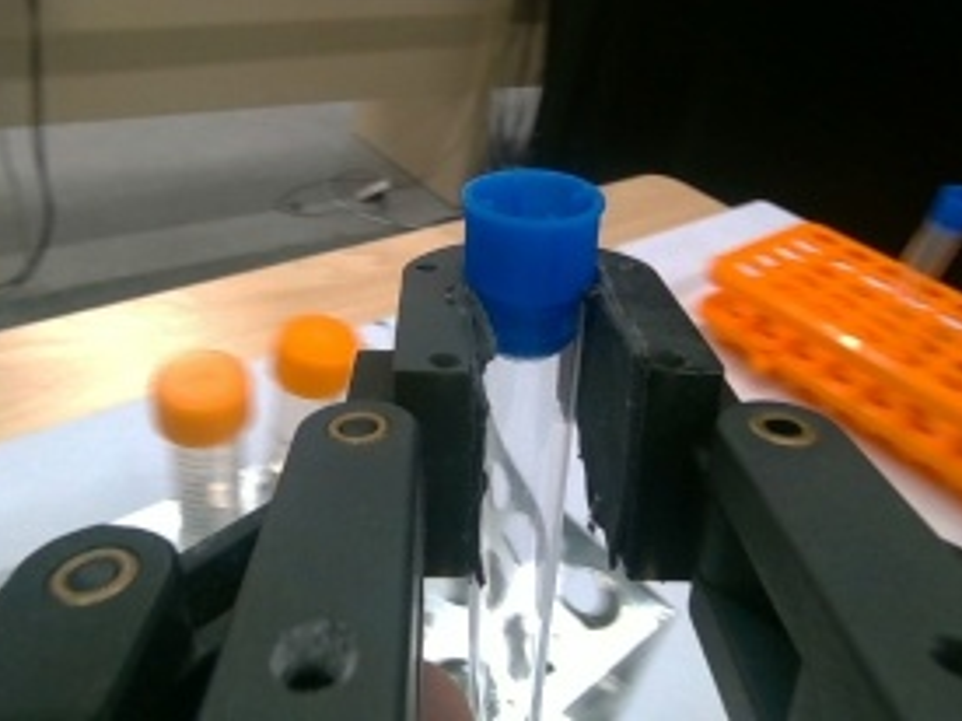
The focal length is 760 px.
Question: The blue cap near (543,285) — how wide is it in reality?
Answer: 1.7 cm

